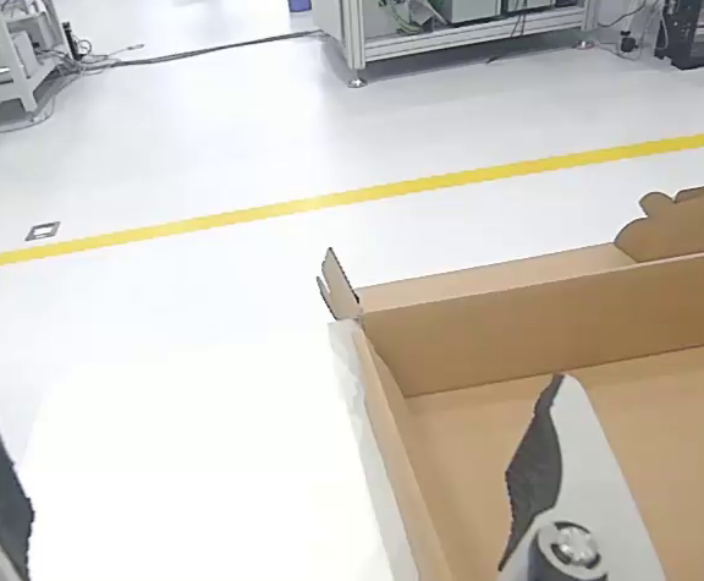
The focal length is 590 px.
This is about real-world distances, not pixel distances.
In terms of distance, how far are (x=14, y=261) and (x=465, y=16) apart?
2.345m

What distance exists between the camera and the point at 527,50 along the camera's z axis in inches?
122.89

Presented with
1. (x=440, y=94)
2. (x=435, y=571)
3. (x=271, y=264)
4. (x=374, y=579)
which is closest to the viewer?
(x=435, y=571)

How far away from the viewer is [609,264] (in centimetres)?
64.2

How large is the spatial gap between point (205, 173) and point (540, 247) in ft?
4.351

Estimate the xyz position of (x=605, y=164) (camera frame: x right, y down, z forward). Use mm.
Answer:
(846, -419, 2173)

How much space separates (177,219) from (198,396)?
5.855 ft

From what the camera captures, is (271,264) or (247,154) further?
(247,154)

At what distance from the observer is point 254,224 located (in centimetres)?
201.6

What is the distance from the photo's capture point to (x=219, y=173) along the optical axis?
238.7 centimetres

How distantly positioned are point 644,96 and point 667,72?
0.290 meters

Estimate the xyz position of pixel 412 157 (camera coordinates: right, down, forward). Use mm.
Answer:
(222, -501, 2346)

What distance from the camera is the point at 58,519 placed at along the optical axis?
339 millimetres

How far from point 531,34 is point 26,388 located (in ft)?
9.939

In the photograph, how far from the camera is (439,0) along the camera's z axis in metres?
3.057

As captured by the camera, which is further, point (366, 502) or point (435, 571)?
point (366, 502)

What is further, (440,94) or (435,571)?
(440,94)

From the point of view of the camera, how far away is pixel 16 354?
153.9cm

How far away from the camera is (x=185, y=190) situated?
2290 millimetres

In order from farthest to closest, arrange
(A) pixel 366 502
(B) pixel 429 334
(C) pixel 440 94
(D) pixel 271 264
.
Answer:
(C) pixel 440 94 > (D) pixel 271 264 > (B) pixel 429 334 > (A) pixel 366 502

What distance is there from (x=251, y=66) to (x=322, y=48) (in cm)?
44.7

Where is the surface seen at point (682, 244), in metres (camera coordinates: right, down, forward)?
(0.291, -0.040, 0.573)

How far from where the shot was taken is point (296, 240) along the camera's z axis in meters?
1.926
